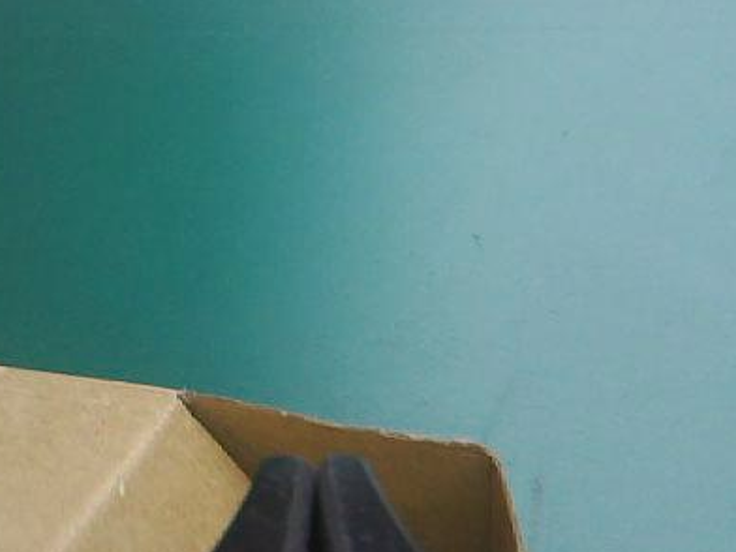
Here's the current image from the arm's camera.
Is the spot at (256, 248) more distant from the camera than 1 metre? (yes/no)
No
Is the spot at (586, 459) more distant from the camera than 0.8 metres? (yes/no)
No
Is the spot at (122, 44) more distant from the camera than 1 metre? (yes/no)
No
Is the spot at (316, 102) more distant from the camera than 1 metre? (yes/no)
No
Is the spot at (682, 316) more distant from the camera than 0.8 metres? (yes/no)
No
Is the spot at (171, 44) more distant from the camera than 0.3 metres? (yes/no)
Yes
If I drew a straight line from the spot at (171, 44) to the spot at (316, 102), how long would it be?
The distance is about 0.121 metres.
Report the depth value at the spot at (342, 318).
0.512 metres.
